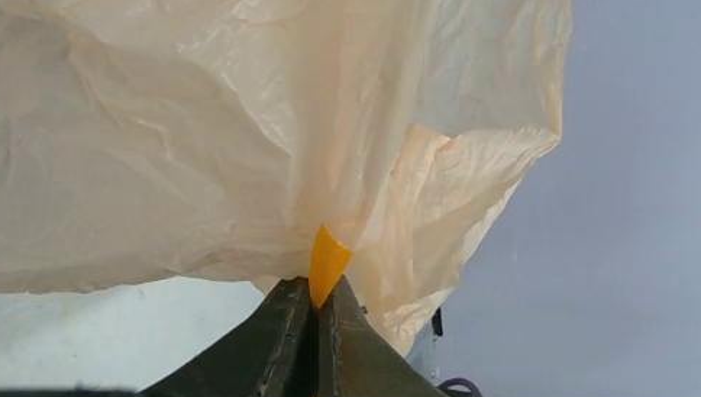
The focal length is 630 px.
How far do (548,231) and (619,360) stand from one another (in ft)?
0.514

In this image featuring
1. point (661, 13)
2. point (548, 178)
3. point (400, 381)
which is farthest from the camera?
point (548, 178)

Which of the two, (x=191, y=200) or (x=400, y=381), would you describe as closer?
(x=400, y=381)

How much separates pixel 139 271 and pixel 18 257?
0.038 metres

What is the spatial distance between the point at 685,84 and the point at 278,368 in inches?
23.66

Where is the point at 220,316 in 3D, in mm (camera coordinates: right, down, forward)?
(-88, 80, 423)

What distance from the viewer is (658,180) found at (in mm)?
608

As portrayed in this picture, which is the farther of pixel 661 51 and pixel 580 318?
pixel 580 318

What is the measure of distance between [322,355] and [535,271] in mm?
633

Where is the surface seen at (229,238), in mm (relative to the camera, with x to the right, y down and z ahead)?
(-29, 10, 148)

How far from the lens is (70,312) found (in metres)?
0.320

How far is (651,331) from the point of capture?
0.643 meters

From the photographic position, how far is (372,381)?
0.265 feet

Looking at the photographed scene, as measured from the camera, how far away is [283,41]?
0.148 meters

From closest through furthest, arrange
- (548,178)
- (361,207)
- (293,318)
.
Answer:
(293,318) < (361,207) < (548,178)

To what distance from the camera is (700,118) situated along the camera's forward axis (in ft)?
1.901

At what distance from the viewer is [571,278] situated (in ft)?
2.193

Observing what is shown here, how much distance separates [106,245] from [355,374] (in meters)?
0.099

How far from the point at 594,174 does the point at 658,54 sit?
0.126m

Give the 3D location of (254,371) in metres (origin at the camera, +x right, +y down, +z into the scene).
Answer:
(-0.013, 0.023, 0.084)

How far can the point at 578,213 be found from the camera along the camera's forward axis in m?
0.650

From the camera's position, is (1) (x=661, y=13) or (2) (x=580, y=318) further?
(2) (x=580, y=318)

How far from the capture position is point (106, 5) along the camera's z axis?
14.8cm
